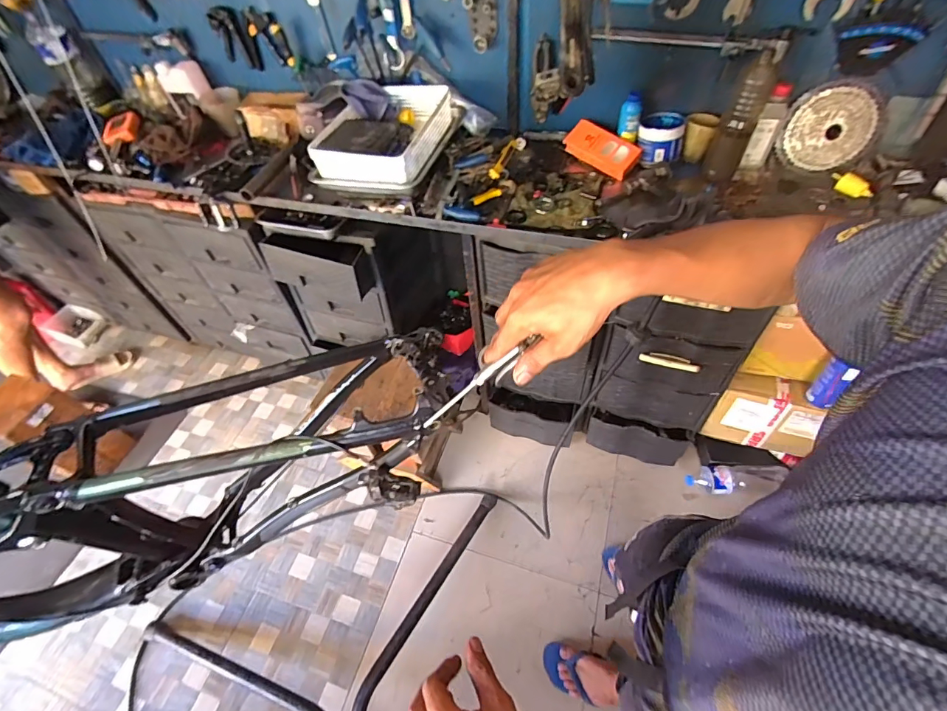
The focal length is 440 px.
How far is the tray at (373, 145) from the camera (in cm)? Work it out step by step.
Endpoints: (311, 141), (444, 140)
True size: about 33.2 cm
Apparent size = sqrt((444 - 311)^2 + (141 - 140)^2) = 133 px
Distance = focal length * true size / apparent size = 440 * 33.2 / 133 = 109.8 cm
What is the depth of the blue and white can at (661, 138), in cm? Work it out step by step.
Endpoints: (661, 111), (661, 163)
True size: about 12.5 cm
Apparent size = 163 - 111 = 52 px
Distance = focal length * true size / apparent size = 440 * 12.5 / 52 = 105.8 cm
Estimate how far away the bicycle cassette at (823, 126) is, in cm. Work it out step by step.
Endpoints: (782, 126), (883, 126)
True size: about 22.4 cm
Apparent size = 883 - 782 = 101 px
Distance = focal length * true size / apparent size = 440 * 22.4 / 101 = 97.6 cm
